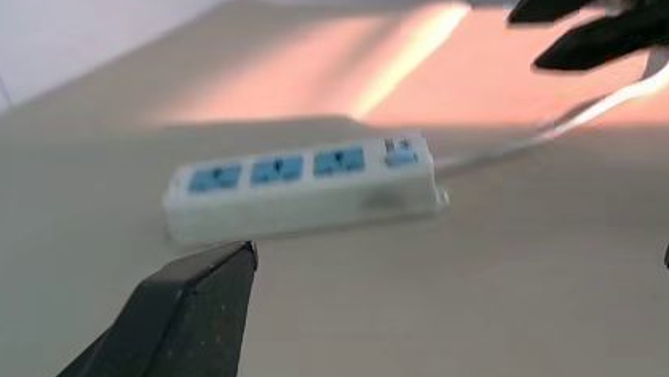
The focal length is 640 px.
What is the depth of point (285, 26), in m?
0.83
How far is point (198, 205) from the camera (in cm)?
42.0
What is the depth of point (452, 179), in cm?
46.9
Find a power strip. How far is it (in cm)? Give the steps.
Pixel: (345, 182)
Endpoints: (165, 207), (432, 172)
Span in the image = √((432 − 165)² + (207 − 172)²) = 269 px
True span ≈ 17.9 cm
Distance from the camera = focal length × true span / span in the image = 640 × 17.9 / 269 = 42.6 cm
